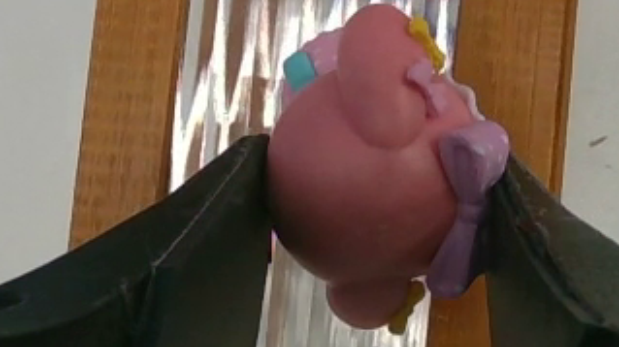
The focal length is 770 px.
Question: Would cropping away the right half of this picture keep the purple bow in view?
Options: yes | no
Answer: no

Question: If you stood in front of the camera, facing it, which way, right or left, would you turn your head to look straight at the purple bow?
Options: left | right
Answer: left

